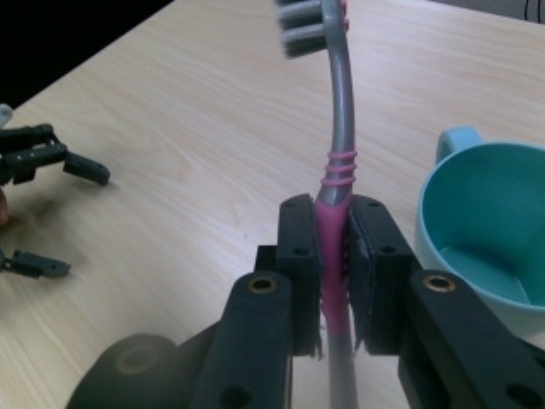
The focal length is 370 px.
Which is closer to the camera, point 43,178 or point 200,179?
point 200,179

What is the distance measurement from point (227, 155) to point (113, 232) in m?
0.124

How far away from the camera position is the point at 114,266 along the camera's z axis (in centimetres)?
31.9

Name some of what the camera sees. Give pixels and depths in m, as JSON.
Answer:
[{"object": "teal cup", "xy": [532, 230], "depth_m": 0.204}, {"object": "pink-and-grey toothbrush", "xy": [334, 161], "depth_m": 0.091}]

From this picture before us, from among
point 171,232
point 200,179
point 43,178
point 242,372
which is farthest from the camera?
point 43,178

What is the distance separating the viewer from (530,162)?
179mm

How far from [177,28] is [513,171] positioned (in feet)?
1.583

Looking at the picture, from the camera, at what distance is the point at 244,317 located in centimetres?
6.2

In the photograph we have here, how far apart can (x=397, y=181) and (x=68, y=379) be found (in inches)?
11.33

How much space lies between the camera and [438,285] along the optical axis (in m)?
0.070

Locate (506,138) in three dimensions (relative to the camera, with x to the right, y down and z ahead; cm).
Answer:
(19.9, -5.6, 30.0)

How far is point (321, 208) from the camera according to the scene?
95 millimetres

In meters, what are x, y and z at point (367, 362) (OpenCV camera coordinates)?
(0.060, 0.100, 0.231)

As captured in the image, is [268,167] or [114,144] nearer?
[268,167]

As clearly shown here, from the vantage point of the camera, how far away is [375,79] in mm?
377

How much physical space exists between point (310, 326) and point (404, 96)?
32.8 cm

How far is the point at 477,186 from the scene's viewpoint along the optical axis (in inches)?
8.00

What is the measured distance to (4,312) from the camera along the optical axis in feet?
1.042
